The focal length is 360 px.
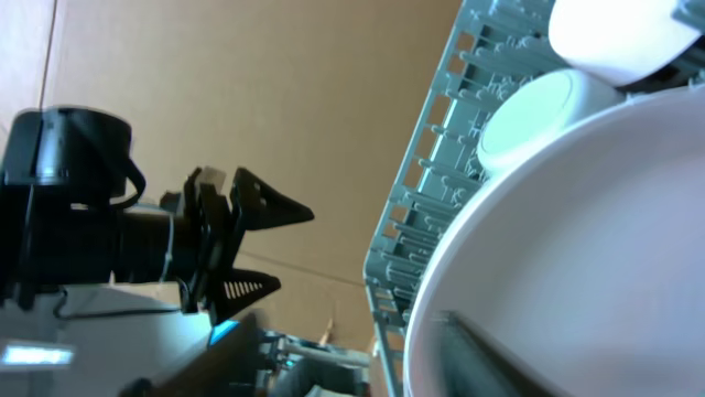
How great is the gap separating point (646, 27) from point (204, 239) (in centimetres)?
34.0

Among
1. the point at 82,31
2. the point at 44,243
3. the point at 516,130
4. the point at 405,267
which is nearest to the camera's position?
the point at 44,243

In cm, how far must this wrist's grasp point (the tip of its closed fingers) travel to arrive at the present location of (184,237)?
22.9

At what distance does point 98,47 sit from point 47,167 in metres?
0.405

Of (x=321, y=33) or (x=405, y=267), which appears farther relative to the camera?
(x=321, y=33)

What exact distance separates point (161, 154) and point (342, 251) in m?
0.350

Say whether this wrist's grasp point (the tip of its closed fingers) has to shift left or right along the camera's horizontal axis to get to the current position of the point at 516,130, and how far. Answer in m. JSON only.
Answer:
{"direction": "right", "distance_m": 0.138}

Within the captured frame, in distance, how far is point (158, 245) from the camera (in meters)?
0.270

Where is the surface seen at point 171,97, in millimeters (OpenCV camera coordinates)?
(-284, -159, 567)

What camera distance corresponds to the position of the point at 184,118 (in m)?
0.577

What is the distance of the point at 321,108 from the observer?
59.3 cm

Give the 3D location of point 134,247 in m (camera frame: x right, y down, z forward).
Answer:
(-0.158, 0.037, 0.261)

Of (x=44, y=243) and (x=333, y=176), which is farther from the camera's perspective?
(x=333, y=176)

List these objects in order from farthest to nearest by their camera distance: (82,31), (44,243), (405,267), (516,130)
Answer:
(82,31), (405,267), (516,130), (44,243)

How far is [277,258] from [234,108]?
0.273m

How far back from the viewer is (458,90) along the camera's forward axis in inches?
15.40

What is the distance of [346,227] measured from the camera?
646 millimetres

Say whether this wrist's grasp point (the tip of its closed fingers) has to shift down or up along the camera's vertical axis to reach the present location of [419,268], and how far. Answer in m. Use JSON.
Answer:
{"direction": "down", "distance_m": 0.051}

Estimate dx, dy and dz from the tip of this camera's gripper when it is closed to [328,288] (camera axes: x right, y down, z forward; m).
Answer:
(-0.039, 0.138, 0.584)

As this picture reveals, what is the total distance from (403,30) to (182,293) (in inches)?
19.74

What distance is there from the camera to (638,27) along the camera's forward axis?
0.229m

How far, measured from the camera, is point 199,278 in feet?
0.958

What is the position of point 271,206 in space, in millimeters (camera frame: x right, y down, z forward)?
(-68, 8, 313)

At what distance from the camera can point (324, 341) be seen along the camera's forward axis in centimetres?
71.6

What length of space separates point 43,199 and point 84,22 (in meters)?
0.433

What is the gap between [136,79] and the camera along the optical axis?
1.823 feet

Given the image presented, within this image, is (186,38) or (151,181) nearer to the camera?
(186,38)
